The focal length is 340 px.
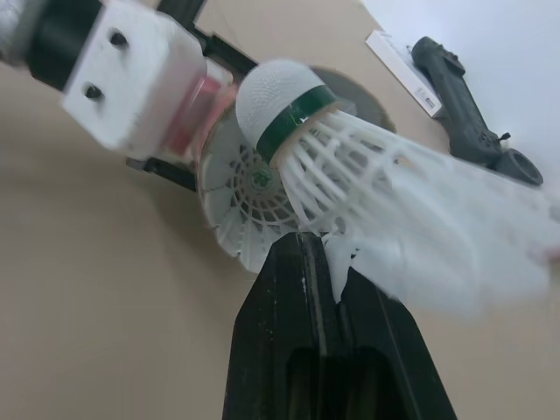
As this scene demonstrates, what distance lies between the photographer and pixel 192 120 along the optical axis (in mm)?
123

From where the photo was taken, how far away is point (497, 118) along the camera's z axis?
52.7 cm

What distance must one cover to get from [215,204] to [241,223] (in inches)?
0.57

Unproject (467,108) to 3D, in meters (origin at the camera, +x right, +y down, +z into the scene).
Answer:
(0.270, -0.149, 0.492)

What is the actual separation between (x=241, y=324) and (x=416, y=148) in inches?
2.10

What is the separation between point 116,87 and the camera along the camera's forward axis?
112 millimetres

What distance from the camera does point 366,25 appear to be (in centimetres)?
62.0

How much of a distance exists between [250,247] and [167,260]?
0.243 feet

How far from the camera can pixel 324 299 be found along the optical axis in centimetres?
6.4

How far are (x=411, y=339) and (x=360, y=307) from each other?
1.0 cm

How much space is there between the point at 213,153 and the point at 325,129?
0.050 metres

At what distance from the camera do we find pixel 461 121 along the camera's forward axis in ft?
1.547

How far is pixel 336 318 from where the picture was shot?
0.064 m

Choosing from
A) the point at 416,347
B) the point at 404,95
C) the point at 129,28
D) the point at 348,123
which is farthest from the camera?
the point at 404,95

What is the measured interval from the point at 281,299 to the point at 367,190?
0.109ft

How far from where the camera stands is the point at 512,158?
0.476 meters

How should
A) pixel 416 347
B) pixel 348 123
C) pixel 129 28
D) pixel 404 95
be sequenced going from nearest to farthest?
pixel 416 347, pixel 348 123, pixel 129 28, pixel 404 95

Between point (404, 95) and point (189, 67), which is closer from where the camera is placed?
point (189, 67)

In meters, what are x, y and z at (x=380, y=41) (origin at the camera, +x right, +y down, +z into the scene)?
(0.163, -0.281, 0.561)

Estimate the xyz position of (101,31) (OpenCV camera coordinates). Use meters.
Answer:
(-0.060, -0.060, 0.113)

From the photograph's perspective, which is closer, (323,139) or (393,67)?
(323,139)

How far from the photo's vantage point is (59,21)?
0.137 meters

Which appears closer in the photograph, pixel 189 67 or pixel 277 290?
pixel 277 290
